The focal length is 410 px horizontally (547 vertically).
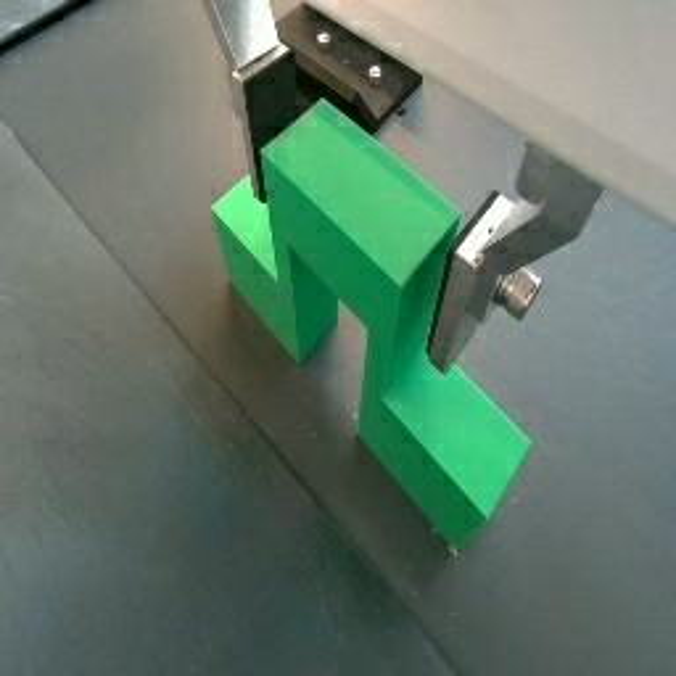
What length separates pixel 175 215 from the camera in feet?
0.86

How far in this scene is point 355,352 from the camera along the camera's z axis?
8.76 inches

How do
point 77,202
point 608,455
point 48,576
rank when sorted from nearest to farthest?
point 48,576 → point 608,455 → point 77,202

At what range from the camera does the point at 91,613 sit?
10.6 centimetres

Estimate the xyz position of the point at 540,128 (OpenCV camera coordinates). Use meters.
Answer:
(0.034, -0.025, 0.065)

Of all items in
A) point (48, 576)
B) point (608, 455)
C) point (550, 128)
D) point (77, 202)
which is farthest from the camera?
point (77, 202)

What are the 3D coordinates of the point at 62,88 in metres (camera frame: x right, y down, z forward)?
(-0.207, -0.145, 0.315)

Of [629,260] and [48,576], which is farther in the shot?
[629,260]

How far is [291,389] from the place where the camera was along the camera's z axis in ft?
0.70

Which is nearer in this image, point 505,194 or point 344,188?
point 344,188

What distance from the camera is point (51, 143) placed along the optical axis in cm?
29.0

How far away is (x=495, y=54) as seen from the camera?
0.217 ft

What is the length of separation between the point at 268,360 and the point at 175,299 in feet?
0.21

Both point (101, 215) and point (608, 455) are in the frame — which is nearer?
point (608, 455)

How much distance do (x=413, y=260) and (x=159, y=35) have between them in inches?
12.97

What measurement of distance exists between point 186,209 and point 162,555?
0.597 feet

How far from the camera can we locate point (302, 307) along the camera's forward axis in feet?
0.62

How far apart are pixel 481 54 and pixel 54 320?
180mm

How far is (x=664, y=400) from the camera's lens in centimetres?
21.0

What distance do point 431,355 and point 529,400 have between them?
4.23 inches

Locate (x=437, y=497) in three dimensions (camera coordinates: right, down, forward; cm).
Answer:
(4.3, 4.9, 16.7)

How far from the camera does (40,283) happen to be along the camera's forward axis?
185mm

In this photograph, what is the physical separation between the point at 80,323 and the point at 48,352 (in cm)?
2.4
